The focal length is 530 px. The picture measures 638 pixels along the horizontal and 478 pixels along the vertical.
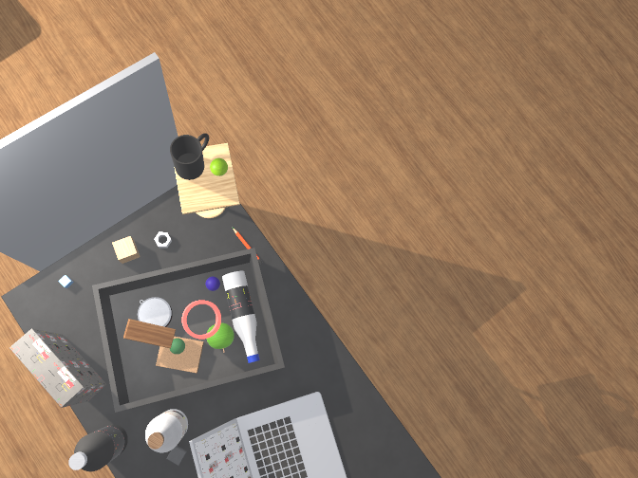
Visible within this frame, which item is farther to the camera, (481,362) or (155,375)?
(481,362)

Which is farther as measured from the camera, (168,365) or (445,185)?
(445,185)

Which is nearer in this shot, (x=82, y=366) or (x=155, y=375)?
(x=82, y=366)

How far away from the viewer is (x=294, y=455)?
4.318 ft

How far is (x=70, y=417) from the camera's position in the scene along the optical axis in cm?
201.1

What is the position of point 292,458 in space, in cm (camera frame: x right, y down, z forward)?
(-6.6, 54.4, 131.3)

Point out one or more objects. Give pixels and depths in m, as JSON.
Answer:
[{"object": "box", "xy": [58, 367], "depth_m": 1.093}, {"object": "block", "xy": [177, 455], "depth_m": 1.265}, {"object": "cube", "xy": [125, 249], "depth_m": 1.332}]

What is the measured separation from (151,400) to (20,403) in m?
1.151

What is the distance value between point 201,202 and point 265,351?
1.390ft

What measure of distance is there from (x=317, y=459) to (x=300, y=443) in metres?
0.057

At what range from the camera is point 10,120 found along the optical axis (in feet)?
7.378

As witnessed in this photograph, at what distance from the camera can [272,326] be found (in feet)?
4.184

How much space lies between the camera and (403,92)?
2576 millimetres

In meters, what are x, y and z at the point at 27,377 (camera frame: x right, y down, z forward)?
(-1.153, 0.550, 2.019)

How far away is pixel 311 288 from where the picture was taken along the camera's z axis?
228.2 cm

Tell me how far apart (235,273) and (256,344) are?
0.195 meters

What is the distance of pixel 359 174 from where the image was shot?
2442 millimetres

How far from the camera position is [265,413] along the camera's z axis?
52.31 inches
